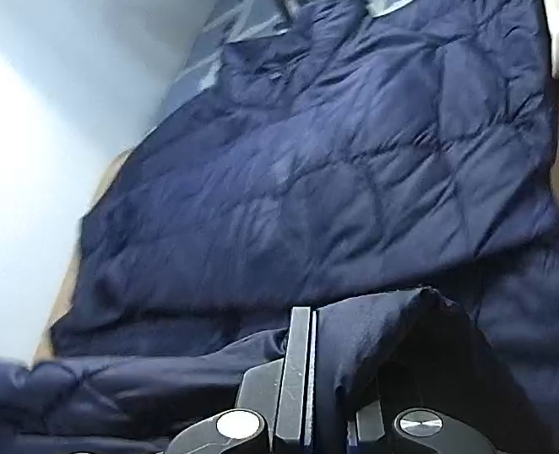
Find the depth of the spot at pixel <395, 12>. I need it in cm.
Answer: 44 centimetres
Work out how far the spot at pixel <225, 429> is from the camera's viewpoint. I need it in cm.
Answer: 8 centimetres
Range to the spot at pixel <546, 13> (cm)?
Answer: 27 centimetres
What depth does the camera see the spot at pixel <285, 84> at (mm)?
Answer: 530 millimetres
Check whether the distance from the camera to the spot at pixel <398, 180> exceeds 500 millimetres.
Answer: no
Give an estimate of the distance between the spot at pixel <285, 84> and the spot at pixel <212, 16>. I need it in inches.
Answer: 23 inches
